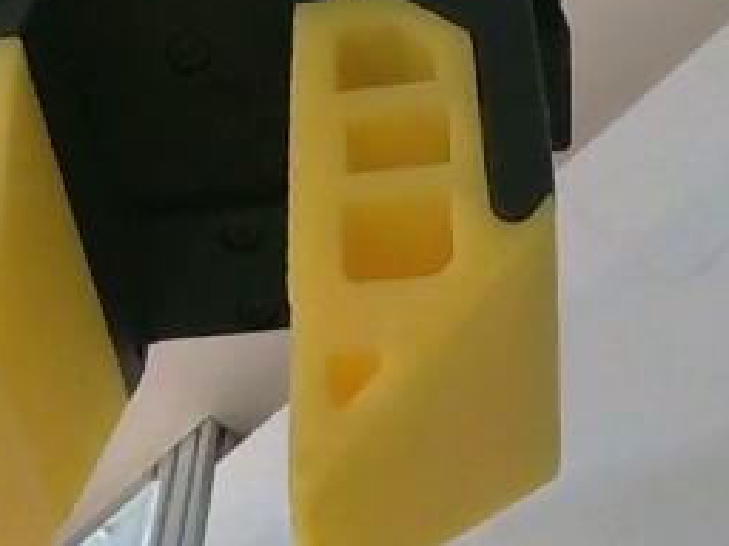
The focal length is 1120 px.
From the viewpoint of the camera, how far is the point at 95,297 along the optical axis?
0.15 meters

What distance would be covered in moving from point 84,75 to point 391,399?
8.1 centimetres

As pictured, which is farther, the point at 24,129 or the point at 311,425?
the point at 24,129

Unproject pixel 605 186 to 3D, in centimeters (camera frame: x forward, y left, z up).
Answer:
(68.5, -14.0, 5.1)

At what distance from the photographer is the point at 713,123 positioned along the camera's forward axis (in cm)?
63.8

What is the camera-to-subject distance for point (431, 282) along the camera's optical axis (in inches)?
4.13

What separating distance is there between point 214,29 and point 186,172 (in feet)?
0.08

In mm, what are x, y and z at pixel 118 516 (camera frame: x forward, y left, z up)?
(963, 216, -214)

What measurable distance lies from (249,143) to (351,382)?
0.07 meters

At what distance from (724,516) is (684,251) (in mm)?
168

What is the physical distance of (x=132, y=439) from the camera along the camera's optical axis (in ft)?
3.13

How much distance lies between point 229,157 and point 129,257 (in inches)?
0.92

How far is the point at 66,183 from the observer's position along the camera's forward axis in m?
0.14

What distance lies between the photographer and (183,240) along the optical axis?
170 mm

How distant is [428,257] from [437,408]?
18 millimetres

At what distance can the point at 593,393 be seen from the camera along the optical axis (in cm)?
57.0

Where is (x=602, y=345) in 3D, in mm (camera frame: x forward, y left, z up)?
(588, -119, -37)

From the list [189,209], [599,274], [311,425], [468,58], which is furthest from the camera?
[599,274]

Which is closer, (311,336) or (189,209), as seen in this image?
(311,336)

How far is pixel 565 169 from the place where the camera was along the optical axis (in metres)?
0.73

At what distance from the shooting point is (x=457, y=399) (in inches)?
4.08

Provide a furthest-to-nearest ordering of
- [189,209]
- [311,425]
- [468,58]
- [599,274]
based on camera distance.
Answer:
[599,274], [189,209], [468,58], [311,425]
